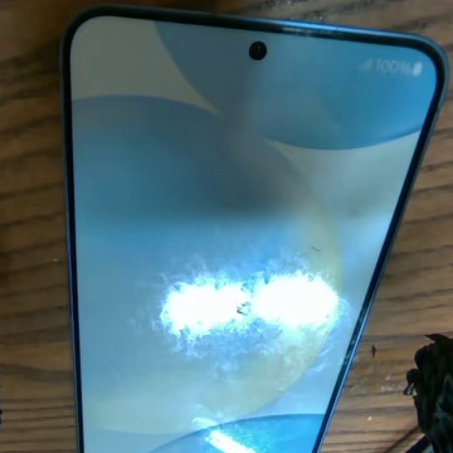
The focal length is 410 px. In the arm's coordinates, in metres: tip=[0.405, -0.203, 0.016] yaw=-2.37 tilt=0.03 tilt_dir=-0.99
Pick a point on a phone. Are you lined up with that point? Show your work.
Phone: at (248, 123)
Spot straight below the gripper: (191, 333)
Error right in the picture ≈ 0.011 m
Error up in the picture ≈ 0.056 m
Picture right, in the arm's axes = (cos(yaw), sin(yaw)) = (cos(-2.37), sin(-2.37)) = (-0.717, -0.697)
Picture up, in the arm's axes = (-sin(yaw), cos(yaw)) = (0.697, -0.717)
Move = error right × picture right + error up × picture up = 0.011 × (-0.717, -0.697) + 0.056 × (0.697, -0.717) = (0.031, -0.048) m
New position = tip + move = (0.405, -0.203) + (0.031, -0.048) = (0.436, -0.251) m
Length of the move = √(0.031² + (-0.048)²) = 0.057 m
Lined up (within 0.02 m)? 0.057 ≥ 0.02, so no
